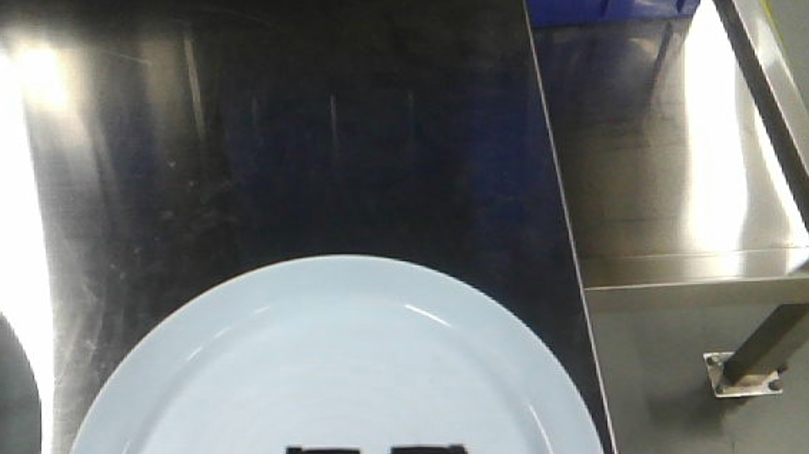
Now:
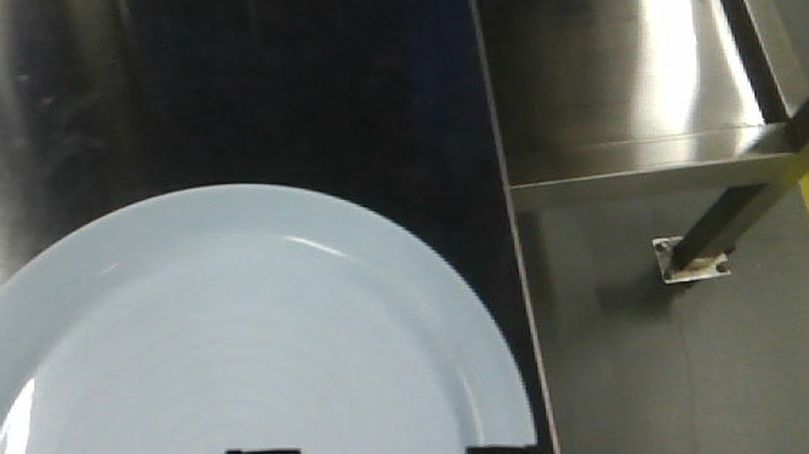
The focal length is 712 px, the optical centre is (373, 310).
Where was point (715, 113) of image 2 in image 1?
[764, 233]
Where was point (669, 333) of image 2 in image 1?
[721, 449]
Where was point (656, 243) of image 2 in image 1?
[707, 357]
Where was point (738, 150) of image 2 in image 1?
[787, 269]
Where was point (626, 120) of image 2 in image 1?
[677, 235]
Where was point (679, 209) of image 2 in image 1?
[729, 326]
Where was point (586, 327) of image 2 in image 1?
[636, 437]
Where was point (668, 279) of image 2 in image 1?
[719, 393]
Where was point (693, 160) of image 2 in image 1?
[745, 276]
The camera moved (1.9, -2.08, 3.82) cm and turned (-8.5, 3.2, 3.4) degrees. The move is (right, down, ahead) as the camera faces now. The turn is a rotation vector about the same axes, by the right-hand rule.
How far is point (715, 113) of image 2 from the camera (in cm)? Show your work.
In image 1: (764, 233)
Lens distortion: small
Corrected for the turn = (764, 233) rotated by (8.5, -3.2, -3.4) degrees = (716, 105)
Parallax in y = 105 - 113 = -8 px, too small to triangulate
Depth by eye ≈ 76.6 cm
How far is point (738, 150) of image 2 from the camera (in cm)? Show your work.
In image 1: (787, 269)
Lens distortion: small
Corrected for the turn = (787, 269) rotated by (8.5, -3.2, -3.4) degrees = (738, 141)
Parallax in y = 141 - 150 = -9 px, too small to triangulate
Depth by eye ≈ 74.2 cm
